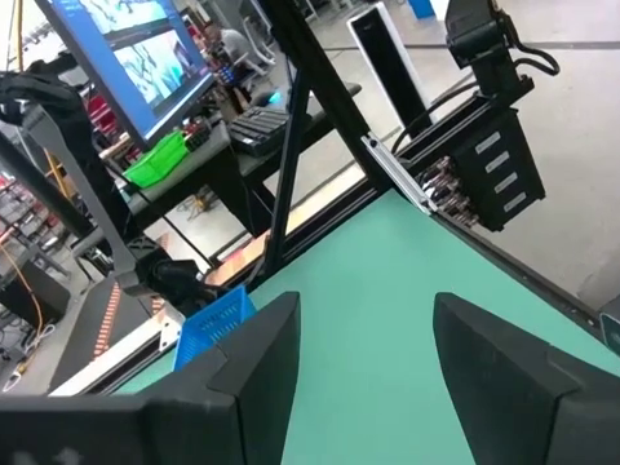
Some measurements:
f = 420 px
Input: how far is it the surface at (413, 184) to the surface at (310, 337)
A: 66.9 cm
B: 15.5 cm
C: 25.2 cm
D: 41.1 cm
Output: C
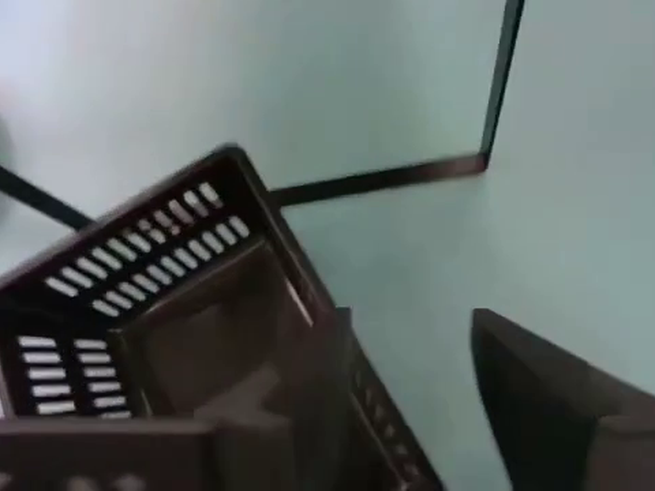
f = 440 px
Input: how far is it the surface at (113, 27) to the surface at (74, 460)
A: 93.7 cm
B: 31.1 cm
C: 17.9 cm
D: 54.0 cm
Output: B
